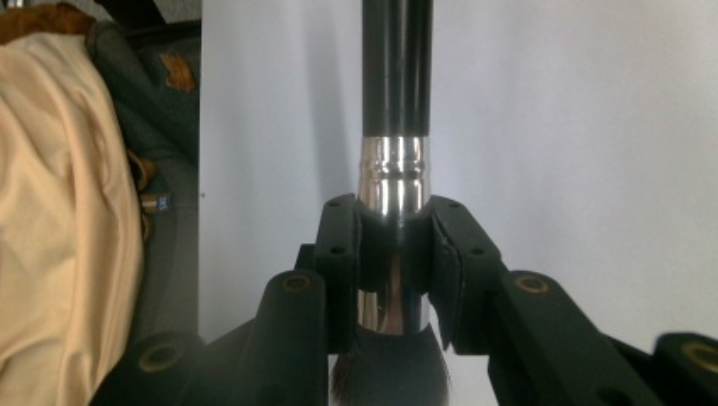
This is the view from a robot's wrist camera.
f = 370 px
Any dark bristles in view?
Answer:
Yes
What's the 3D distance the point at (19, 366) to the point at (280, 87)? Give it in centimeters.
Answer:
23 centimetres
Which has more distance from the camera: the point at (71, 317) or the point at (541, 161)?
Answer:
The point at (71, 317)
